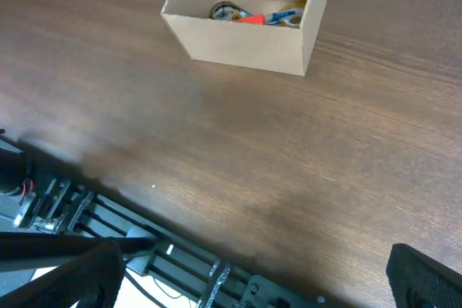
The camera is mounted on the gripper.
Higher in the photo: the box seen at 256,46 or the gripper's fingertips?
In the photo, the box seen at 256,46 appears higher than the gripper's fingertips.
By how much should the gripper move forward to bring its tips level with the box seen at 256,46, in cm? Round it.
Still 32 centimeters.
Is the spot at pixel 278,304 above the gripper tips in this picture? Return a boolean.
False.
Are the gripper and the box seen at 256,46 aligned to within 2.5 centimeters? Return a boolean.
false
